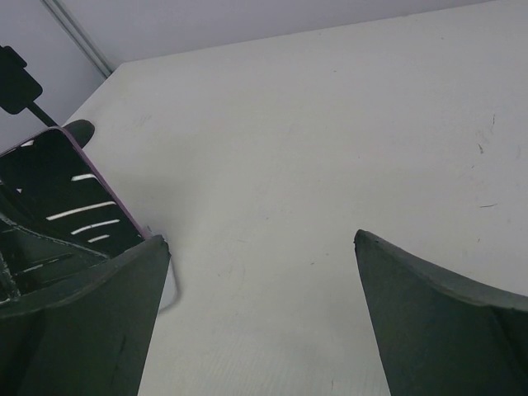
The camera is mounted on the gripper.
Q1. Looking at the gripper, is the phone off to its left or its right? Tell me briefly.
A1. left

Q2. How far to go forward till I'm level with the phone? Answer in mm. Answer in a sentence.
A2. It's 102 millimeters.

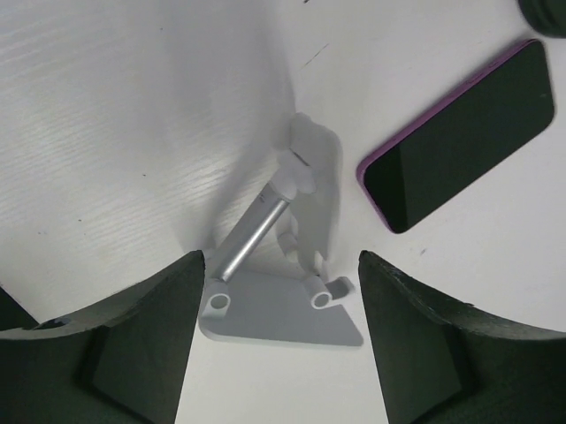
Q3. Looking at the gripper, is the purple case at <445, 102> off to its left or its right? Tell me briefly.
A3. right

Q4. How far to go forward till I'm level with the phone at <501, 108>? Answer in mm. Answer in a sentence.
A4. It's 122 millimeters.

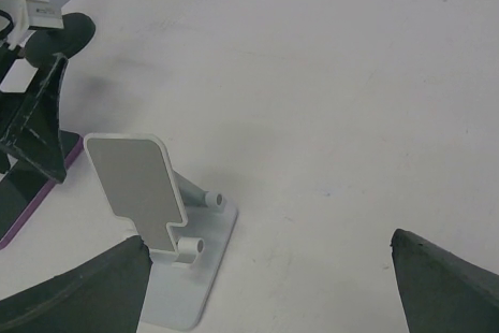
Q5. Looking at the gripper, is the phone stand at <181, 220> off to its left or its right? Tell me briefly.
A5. left

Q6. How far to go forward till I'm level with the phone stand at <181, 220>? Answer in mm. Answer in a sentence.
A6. It's 81 millimeters.

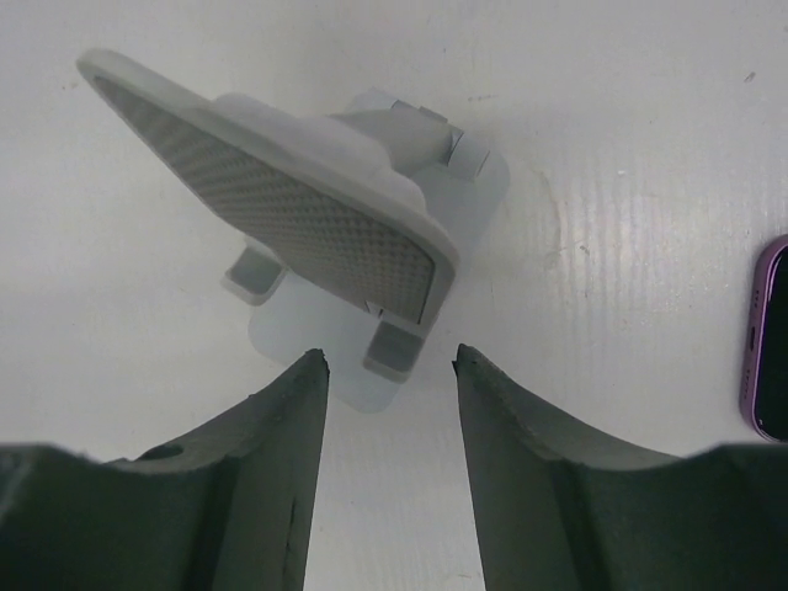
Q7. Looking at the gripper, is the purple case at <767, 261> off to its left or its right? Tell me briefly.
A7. right

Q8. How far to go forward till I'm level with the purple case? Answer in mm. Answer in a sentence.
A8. It's 28 millimeters.

